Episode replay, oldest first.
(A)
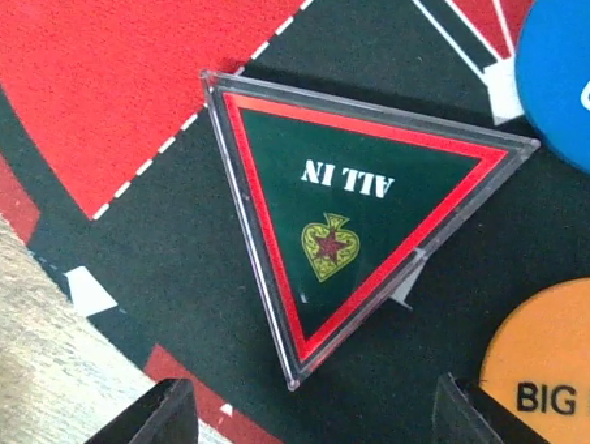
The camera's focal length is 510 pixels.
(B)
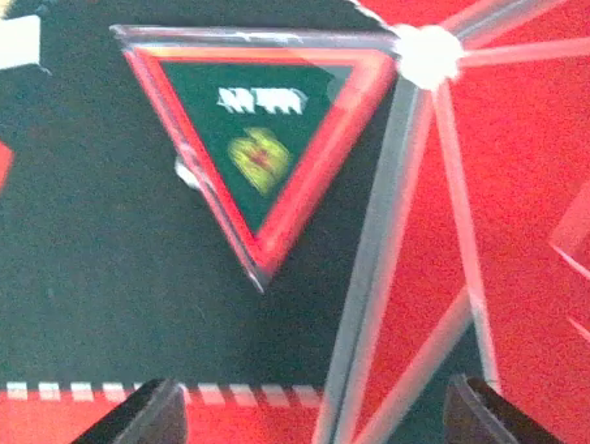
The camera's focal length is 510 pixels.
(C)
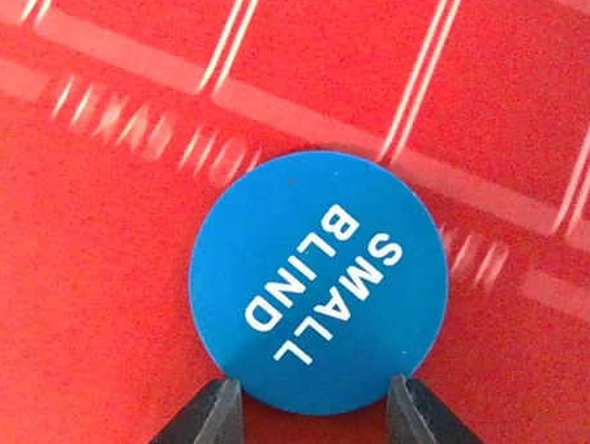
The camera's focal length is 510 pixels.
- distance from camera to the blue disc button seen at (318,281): 0.090 m
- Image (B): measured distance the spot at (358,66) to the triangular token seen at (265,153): 0.033 m
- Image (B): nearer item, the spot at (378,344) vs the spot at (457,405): The spot at (457,405)
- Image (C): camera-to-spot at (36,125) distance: 0.098 m
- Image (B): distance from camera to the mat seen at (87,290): 0.124 m
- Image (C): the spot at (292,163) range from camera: 0.092 m
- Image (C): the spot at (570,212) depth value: 0.098 m
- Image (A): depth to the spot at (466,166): 0.106 m
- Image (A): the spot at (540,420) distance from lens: 0.102 m
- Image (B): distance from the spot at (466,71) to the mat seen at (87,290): 0.111 m
